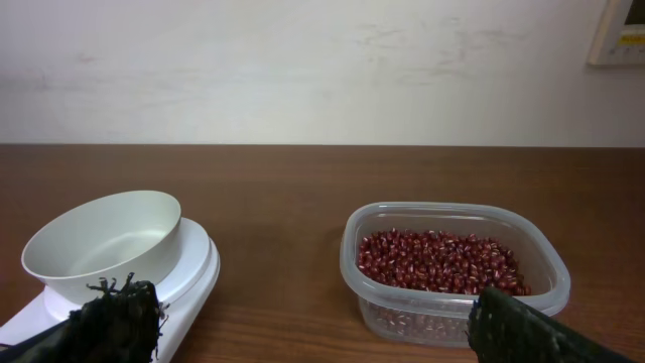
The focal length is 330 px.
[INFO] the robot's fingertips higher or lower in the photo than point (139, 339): higher
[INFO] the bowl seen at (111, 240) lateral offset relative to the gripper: left 21.1 centimetres
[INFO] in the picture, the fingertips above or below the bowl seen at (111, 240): below
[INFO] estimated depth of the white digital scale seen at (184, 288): 28.2 centimetres
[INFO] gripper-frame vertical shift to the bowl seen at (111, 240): down 12.0 centimetres
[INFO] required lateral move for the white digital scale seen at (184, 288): left
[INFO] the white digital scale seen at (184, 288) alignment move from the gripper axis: left 11.8 centimetres / down 13.1 centimetres
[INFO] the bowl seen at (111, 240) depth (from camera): 32.7 centimetres
